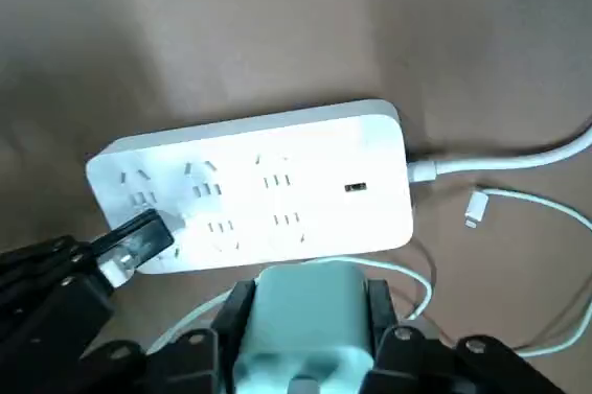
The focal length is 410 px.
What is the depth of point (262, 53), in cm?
22.7
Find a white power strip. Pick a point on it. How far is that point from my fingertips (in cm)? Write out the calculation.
Where the fingertips would meet: at (313, 296), depth ~ 15.6 cm
White power strip: at (308, 183), depth ~ 22.8 cm
Forward = object depth - fingertip depth = 22.8 - 15.6 = 7.2 cm
Right of the fingertips ~ -0.7 cm
Down from the fingertips ~ -3.8 cm
Straight-line distance = sqrt(forward**2 + right**2 + down**2) = sqrt(7.2**2 + (-0.7)**2 + (-3.8)**2) = 8.2 cm
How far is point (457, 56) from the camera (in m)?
0.224
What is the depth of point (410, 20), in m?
0.217
